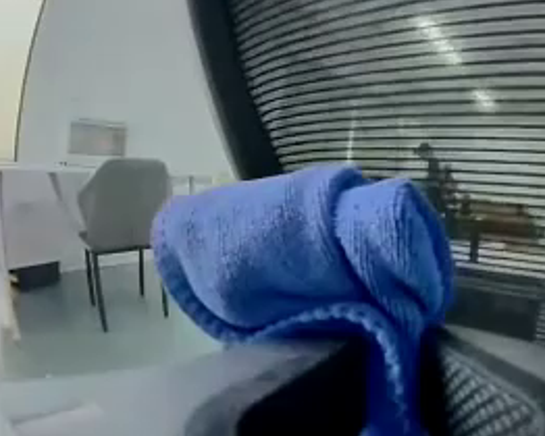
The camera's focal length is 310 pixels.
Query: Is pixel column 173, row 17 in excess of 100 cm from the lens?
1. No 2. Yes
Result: 2.
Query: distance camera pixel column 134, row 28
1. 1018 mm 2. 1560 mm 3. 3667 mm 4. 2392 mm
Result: 4.
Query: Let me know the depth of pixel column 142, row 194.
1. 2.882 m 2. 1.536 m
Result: 2.
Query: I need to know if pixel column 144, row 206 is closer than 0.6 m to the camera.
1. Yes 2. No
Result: 2.
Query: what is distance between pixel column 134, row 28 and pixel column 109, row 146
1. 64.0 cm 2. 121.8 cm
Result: 2.
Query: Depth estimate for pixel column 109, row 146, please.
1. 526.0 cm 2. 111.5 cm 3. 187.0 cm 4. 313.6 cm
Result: 3.
